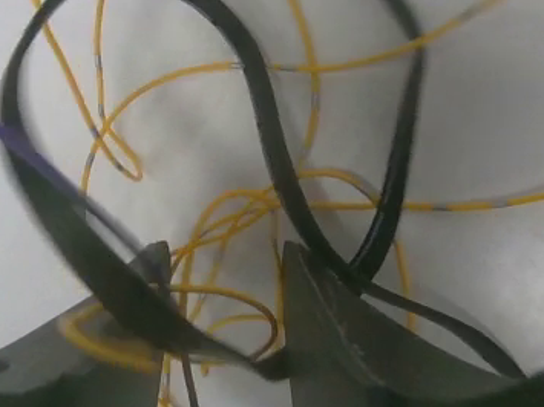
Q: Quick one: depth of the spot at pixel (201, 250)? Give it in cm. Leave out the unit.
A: 16.1
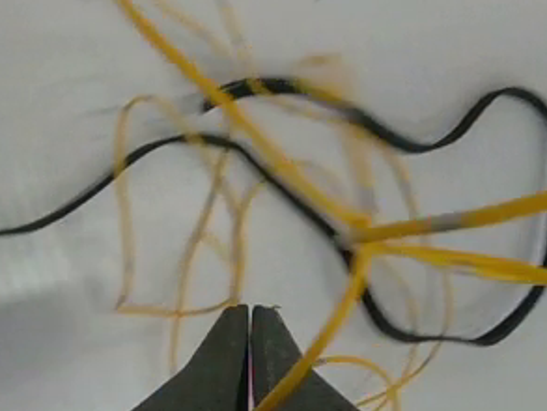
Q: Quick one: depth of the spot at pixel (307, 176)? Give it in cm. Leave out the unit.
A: 26.5
